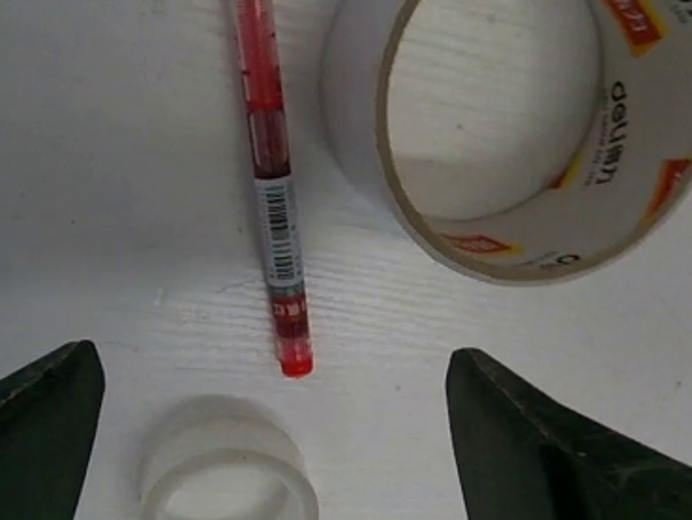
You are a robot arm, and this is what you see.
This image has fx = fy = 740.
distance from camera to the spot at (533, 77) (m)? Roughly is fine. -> Looks like 0.20m.
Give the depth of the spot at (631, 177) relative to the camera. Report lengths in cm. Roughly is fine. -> About 19cm.
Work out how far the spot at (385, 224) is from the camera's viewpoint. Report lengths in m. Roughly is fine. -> Estimated at 0.21m.
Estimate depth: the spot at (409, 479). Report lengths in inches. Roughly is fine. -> 9in.
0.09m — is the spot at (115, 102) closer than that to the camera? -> nope
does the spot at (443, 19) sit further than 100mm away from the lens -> yep
